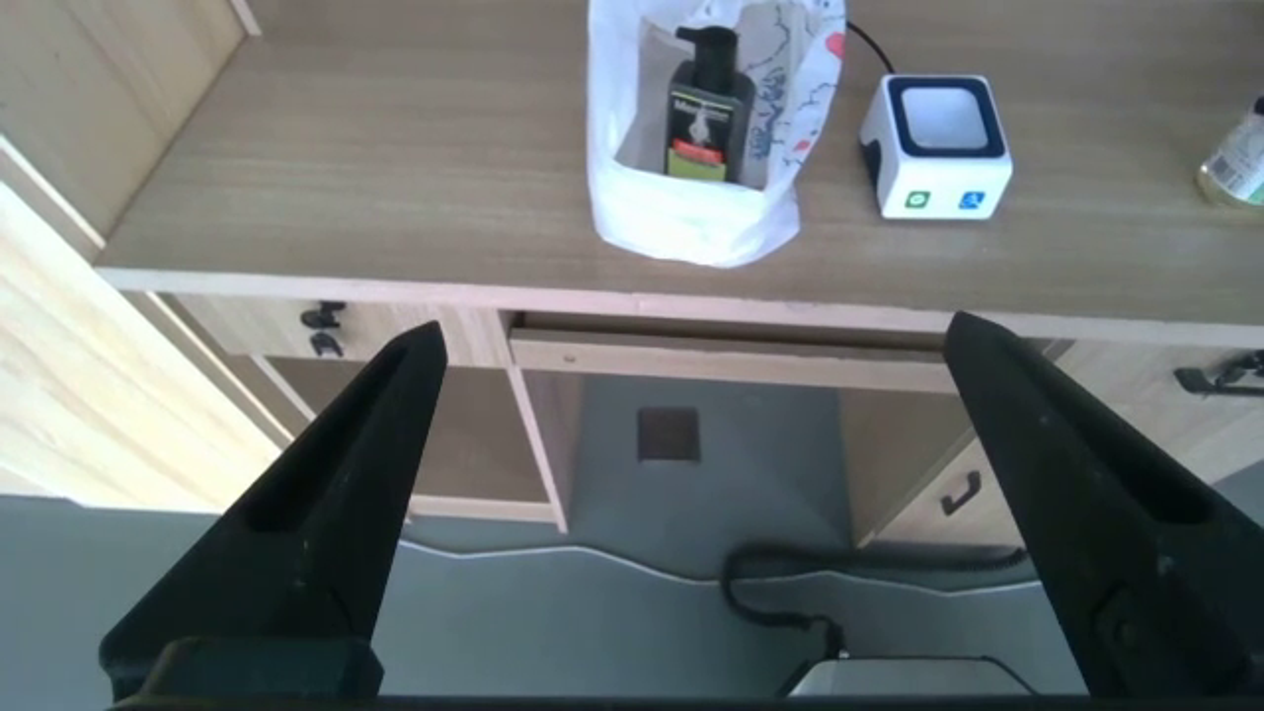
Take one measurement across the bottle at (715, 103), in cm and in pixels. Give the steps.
Real span ≈ 6.6 cm
Edge pixels: (667, 99), (752, 107)
Span in pixels = sqrt((752 - 667)^2 + (107 - 99)^2) = 85 px
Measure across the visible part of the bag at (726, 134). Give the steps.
Real span ≈ 17.2 cm
Edge pixels: (587, 134), (818, 134)
Span in pixels = 818 - 587 = 231 px
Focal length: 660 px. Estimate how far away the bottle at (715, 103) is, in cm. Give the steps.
Distance from the camera = focal length * real span / span in pixels = 660 * 6.6 / 85 = 51.2 cm
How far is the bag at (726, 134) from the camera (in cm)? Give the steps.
Distance from the camera = focal length * real span / span in pixels = 660 * 17.2 / 231 = 49.1 cm
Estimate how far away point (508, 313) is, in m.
0.60
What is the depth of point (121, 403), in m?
0.77
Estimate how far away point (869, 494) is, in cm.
105.8
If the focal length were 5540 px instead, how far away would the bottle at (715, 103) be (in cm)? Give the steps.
Distance from the camera = focal length * real span / span in pixels = 5540 * 6.6 / 85 = 430.2 cm
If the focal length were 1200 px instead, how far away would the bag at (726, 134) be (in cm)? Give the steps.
Distance from the camera = focal length * real span / span in pixels = 1200 * 17.2 / 231 = 89.4 cm
